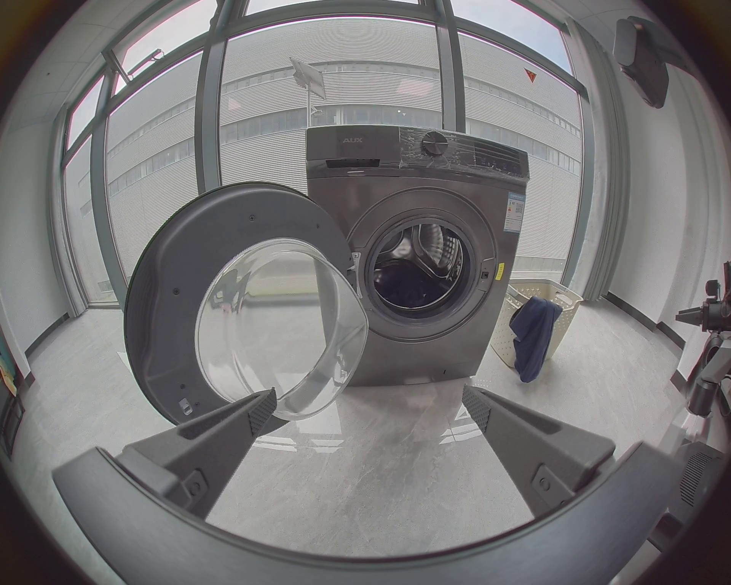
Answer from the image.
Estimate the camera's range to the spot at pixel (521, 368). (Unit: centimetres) about 64.7 centimetres
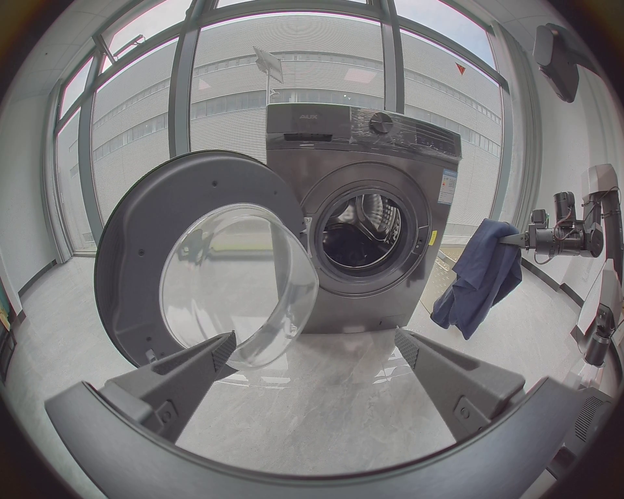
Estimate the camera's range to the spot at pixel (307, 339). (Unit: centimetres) about 68.1 centimetres
